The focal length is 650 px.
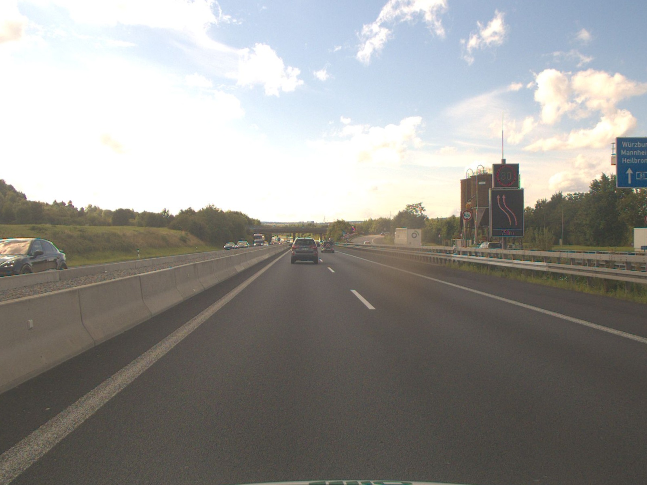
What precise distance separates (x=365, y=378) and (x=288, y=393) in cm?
123

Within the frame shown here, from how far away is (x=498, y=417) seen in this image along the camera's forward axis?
5866mm

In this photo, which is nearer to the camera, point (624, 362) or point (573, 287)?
point (624, 362)

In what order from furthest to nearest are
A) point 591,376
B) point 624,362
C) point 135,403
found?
point 624,362
point 591,376
point 135,403

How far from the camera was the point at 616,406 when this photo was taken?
615 centimetres

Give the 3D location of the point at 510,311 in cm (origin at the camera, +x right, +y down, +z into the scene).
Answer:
(415, 147, 1448)

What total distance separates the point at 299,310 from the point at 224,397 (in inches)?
316

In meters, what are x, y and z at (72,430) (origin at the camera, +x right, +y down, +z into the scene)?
(-2.02, 1.44, 5.27)

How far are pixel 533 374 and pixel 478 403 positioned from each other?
192 cm

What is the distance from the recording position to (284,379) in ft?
23.7

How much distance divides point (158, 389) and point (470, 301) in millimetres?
11527

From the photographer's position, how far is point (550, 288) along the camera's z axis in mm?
21581

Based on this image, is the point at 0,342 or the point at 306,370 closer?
the point at 0,342

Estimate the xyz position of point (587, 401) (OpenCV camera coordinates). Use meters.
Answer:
(2.61, 1.50, 6.45)

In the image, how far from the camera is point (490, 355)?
29.2 feet

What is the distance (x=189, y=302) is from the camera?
16240mm

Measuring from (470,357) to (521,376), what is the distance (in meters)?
1.35

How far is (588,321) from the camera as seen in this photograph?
41.9 ft

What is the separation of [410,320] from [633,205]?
236 feet

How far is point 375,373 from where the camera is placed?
25.1 ft

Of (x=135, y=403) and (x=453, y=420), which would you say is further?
(x=135, y=403)

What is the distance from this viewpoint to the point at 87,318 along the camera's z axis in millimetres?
9415

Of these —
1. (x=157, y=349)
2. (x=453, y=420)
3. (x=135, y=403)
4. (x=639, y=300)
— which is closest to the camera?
(x=453, y=420)
